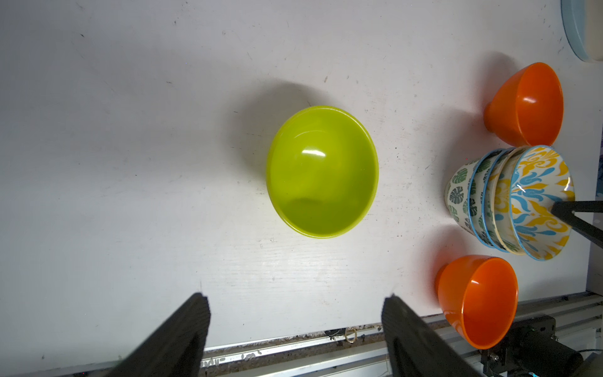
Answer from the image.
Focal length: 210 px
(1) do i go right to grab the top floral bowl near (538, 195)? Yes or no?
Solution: yes
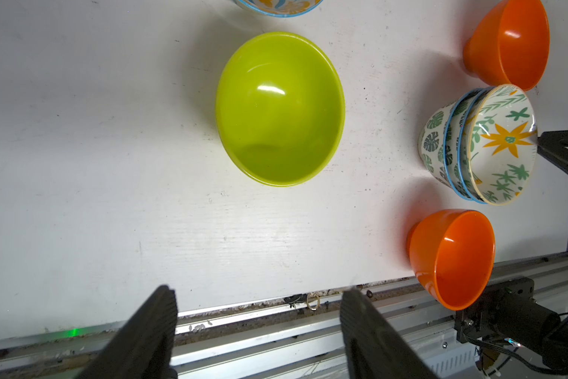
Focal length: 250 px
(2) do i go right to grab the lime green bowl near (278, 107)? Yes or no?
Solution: yes
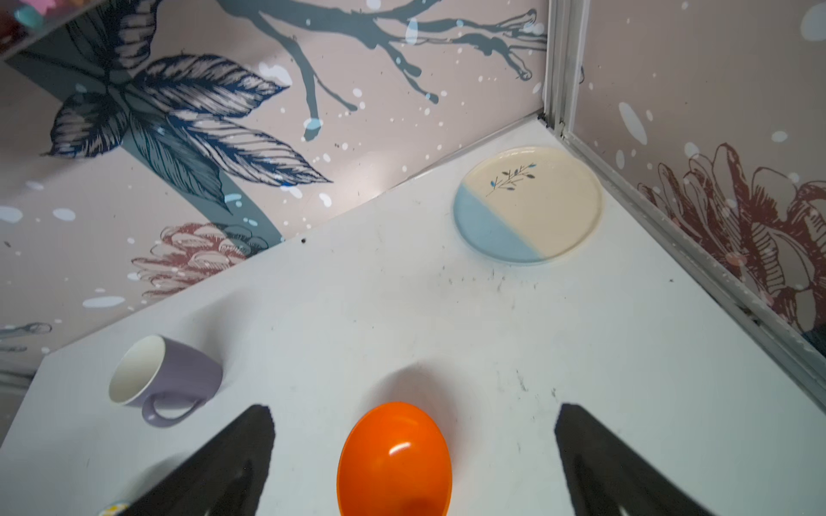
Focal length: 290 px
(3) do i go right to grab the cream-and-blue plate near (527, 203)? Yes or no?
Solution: yes
